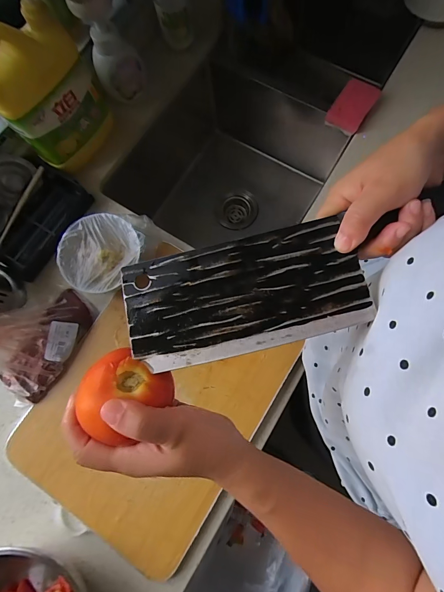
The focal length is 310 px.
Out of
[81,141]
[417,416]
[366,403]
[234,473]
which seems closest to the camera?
[417,416]

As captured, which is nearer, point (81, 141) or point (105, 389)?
point (105, 389)

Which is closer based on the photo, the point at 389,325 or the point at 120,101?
the point at 389,325

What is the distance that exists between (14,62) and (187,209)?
44.7 centimetres

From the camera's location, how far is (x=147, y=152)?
3.071ft

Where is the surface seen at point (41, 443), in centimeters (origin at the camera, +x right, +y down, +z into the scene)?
(-26.0, 21.1, 47.5)

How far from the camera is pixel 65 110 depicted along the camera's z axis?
46.6 centimetres

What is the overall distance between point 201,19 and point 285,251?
2.040 feet

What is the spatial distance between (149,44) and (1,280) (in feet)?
1.687

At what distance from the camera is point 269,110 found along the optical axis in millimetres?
713

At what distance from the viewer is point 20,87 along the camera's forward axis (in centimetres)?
40.2

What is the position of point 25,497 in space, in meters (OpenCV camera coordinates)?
(-0.286, 0.292, 0.487)

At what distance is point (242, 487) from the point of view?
0.762 ft

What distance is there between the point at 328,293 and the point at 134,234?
13.32 inches

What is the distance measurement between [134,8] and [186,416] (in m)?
0.700

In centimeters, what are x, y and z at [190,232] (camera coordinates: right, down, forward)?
(-8.3, -17.3, 82.1)

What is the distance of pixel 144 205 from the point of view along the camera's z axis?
104.3 cm

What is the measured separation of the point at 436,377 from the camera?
0.547ft

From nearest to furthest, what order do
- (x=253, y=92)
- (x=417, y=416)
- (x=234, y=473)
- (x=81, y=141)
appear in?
(x=417, y=416)
(x=234, y=473)
(x=81, y=141)
(x=253, y=92)

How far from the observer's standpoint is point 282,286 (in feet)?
0.773

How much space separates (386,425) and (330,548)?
5.11 inches

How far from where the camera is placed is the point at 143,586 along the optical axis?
1.499 ft

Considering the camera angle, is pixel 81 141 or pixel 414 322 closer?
pixel 414 322
